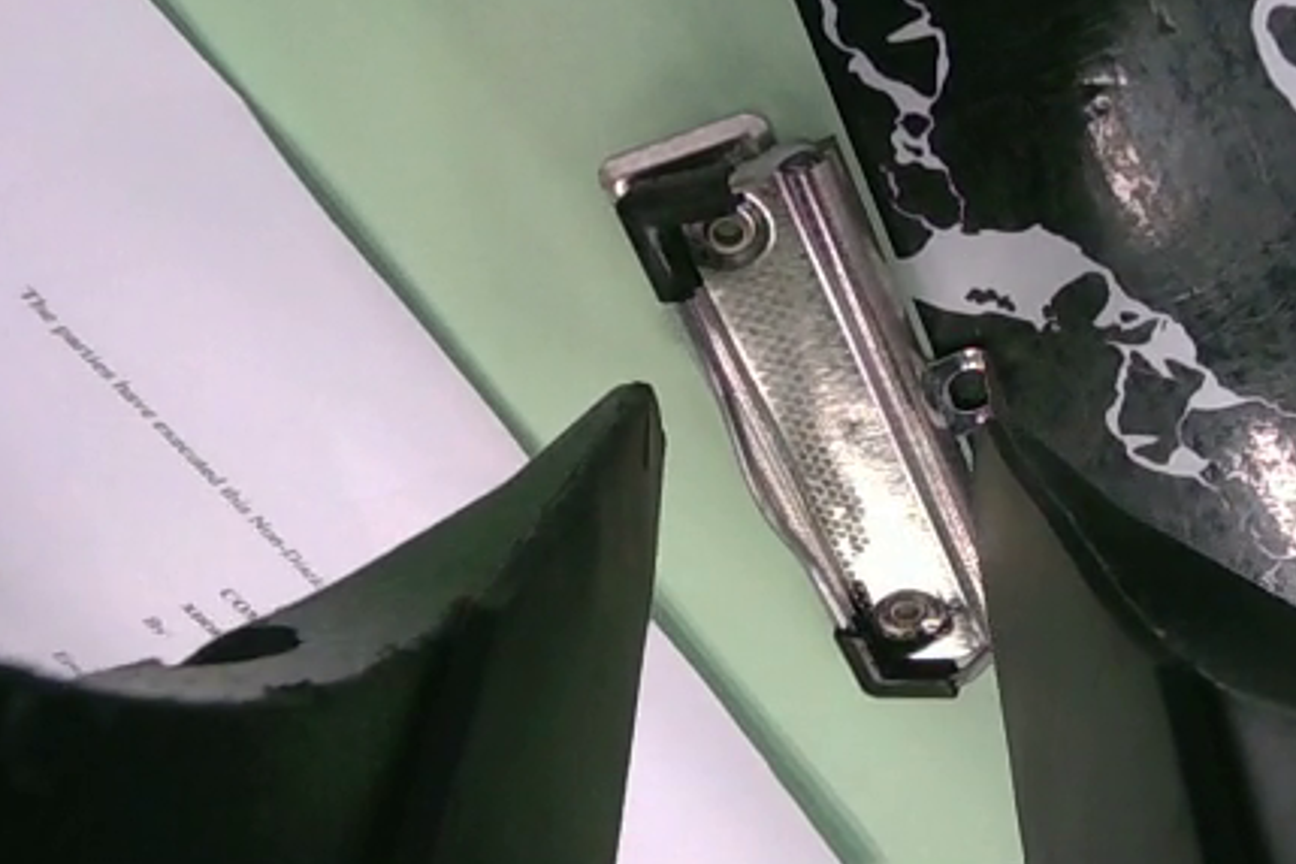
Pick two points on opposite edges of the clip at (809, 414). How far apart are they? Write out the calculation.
Physical size ≈ 3.1 cm
Edges: (738, 449), (931, 355)
Size in pixels = sqrt((931 - 738)^2 + (449 - 355)^2) = 215 px
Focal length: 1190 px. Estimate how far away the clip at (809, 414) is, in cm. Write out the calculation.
Depth = focal length * physical size / size in pixels = 1190 * 3.1 / 215 = 17.2 cm
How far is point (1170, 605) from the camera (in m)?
0.09
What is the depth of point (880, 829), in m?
0.22
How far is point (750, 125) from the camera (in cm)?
14.5
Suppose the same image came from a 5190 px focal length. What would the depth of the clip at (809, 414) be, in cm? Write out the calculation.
Depth = focal length * physical size / size in pixels = 5190 * 3.1 / 215 = 74.8 cm
